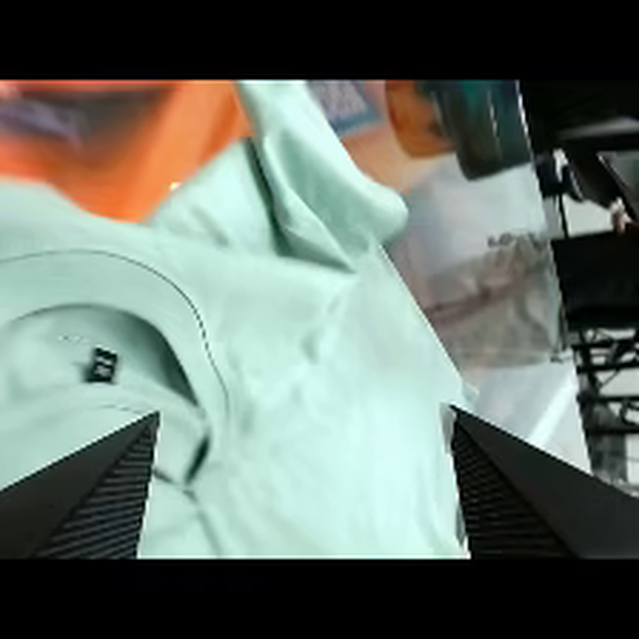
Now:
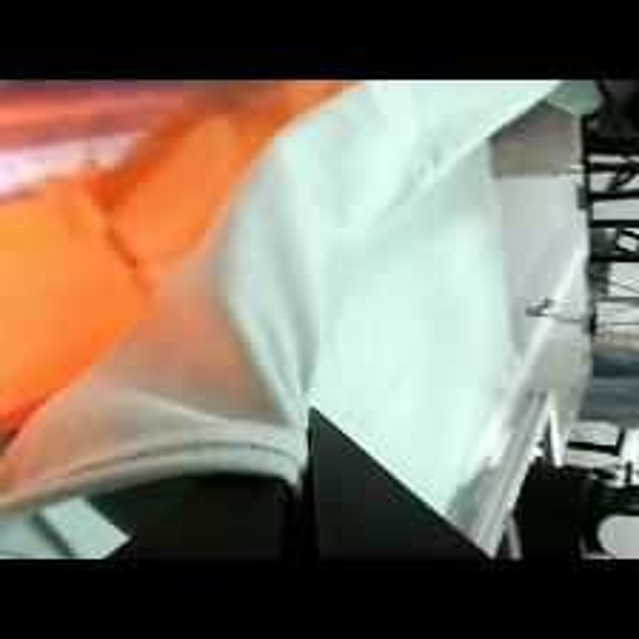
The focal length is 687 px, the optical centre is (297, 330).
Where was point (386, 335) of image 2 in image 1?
[347, 381]
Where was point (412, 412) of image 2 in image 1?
[381, 473]
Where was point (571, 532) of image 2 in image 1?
out of view
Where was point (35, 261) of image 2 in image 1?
out of view
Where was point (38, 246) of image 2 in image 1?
out of view
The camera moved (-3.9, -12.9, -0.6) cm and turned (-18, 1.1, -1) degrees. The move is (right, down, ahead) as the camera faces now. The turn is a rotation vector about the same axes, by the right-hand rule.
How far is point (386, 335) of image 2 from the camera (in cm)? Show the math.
In image 1: (347, 381)
Lens distortion: small
With the camera's turn undone = (347, 381) rotated by (18, -1.1, 1) degrees = (336, 163)
Parallax in y = 163 - 335 = -172 px
Pixels from centre = 163 - 330 = -167 px
Depth = (focal length · move down - pixels from centre · move ahead) / parallax = (687 · (-12.9) - (-167) · (-0.6)) / (-172) = (-8862.3 - 100.2) / (-172) = -8962.5 / (-172) = 52.1 cm
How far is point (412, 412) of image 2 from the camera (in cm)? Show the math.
In image 1: (381, 473)
Lens distortion: small
With the camera's turn undone = (381, 473) rotated by (18, -1.1, 1) degrees = (366, 256)
Parallax in y = 256 - 412 = -156 px
Pixels from centre = 256 - 330 = -74 px
Depth = (focal length · move down - pixels from centre · move ahead) / parallax = (687 · (-12.9) - (-74) · (-0.6)) / (-156) = (-8862.3 - 44.4) / (-156) = -8906.7 / (-156) = 57.1 cm
